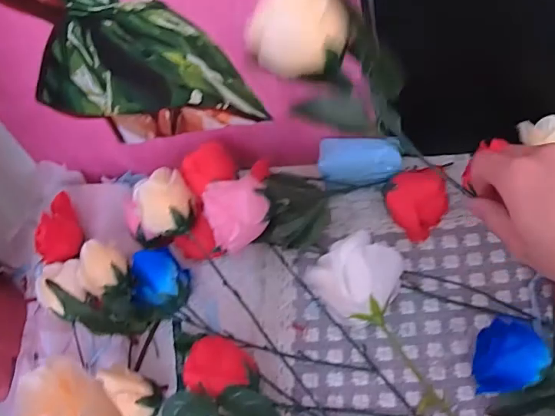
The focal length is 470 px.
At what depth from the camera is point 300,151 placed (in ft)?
1.70

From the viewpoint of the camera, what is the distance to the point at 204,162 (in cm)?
42.4

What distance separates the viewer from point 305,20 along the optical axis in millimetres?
241

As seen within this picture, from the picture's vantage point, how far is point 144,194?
0.41 metres

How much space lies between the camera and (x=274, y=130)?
483 mm

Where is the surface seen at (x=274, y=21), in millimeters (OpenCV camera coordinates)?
(-6, -99, 246)

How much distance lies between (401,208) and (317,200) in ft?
0.25

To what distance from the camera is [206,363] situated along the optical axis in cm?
35.1

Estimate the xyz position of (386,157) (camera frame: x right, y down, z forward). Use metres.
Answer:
(0.097, -0.045, 0.411)

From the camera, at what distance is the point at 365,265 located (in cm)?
34.9

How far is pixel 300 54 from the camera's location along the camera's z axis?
0.25 m

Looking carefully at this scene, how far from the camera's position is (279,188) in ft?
1.36

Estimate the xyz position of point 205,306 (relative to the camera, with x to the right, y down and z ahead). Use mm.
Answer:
(-72, 90, 436)
